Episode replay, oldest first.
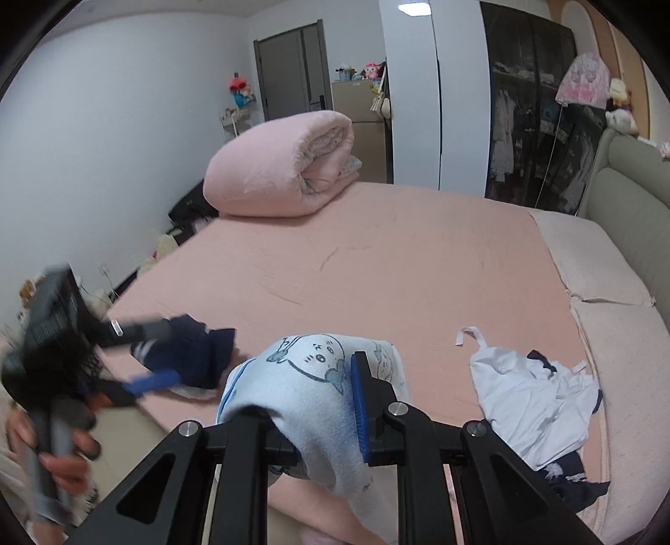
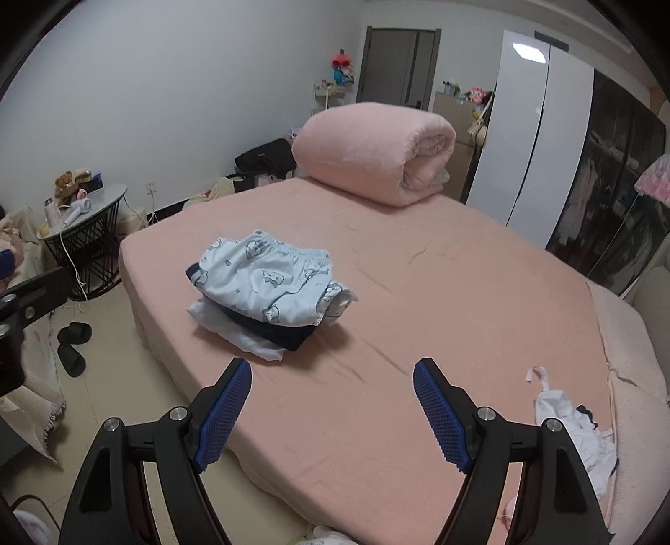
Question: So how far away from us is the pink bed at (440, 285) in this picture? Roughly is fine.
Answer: 613 millimeters

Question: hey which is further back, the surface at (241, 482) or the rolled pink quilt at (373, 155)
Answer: the rolled pink quilt at (373, 155)

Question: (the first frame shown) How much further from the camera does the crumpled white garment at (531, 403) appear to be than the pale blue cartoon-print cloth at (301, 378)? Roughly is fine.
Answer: 213 millimeters

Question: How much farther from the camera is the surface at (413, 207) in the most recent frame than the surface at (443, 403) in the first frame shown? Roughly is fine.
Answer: 637 millimeters

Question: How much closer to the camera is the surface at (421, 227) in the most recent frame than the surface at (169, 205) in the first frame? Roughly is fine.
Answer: 966 millimeters

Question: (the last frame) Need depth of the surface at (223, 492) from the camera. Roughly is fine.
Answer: 510 millimeters

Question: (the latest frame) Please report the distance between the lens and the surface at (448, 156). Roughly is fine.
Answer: 1077 millimeters

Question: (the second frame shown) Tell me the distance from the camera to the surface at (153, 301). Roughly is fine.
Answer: 424 millimeters

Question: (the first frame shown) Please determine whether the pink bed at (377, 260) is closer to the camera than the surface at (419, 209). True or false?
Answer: true

